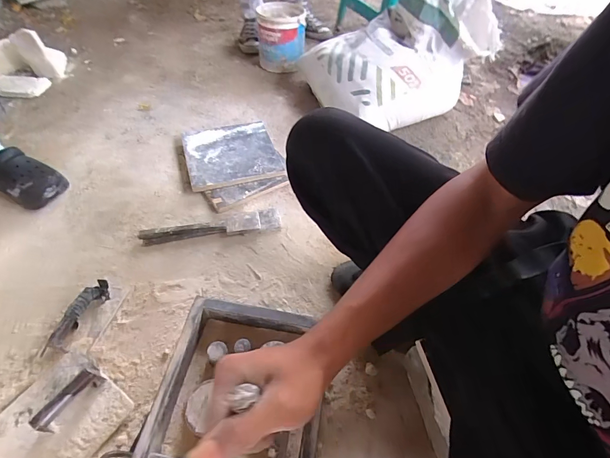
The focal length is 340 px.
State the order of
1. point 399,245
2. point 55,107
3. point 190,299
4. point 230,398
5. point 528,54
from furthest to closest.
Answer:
point 528,54
point 55,107
point 190,299
point 399,245
point 230,398

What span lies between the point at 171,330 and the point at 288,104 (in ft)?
2.581

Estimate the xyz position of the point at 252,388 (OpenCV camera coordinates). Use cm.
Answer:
(-3.6, 10.8, 23.3)

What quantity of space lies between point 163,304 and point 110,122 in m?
0.647

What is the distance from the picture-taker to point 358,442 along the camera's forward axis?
57.9 centimetres

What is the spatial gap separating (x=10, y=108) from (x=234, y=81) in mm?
684

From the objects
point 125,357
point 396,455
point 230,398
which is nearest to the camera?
point 230,398

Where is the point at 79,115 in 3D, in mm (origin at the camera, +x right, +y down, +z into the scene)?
(-682, -344, 1031)

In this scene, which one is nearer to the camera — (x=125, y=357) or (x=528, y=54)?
(x=125, y=357)

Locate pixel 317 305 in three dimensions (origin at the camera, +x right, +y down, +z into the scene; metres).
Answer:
(0.026, 0.161, 0.721)

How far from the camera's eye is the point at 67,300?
706 mm

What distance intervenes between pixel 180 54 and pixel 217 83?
9.49 inches

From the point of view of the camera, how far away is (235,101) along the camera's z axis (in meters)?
1.113

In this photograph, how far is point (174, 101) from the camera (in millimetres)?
1100

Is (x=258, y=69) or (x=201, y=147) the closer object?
(x=201, y=147)

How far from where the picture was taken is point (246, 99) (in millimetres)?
1129

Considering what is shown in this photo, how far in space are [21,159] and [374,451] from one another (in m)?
0.975

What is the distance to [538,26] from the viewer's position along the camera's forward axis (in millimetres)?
1698

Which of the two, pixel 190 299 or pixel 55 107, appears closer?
pixel 190 299

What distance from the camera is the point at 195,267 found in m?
0.765

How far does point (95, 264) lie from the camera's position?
0.748 meters

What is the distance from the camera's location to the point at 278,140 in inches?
41.00

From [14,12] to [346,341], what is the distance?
6.333 feet
